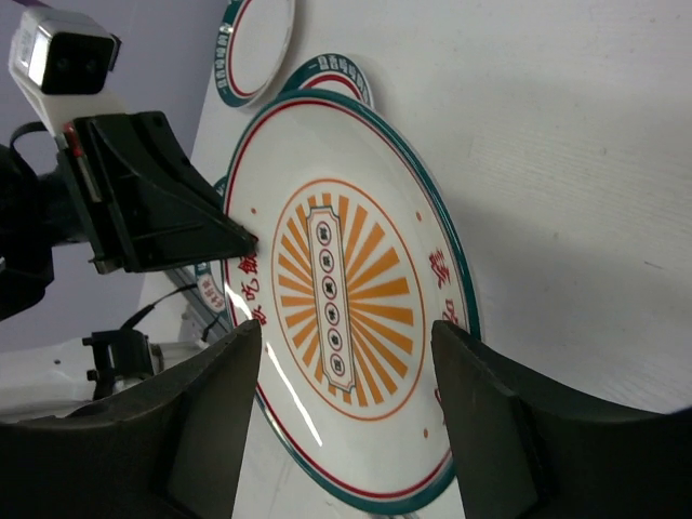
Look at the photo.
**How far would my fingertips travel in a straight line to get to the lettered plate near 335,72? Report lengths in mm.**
Roughly 387 mm

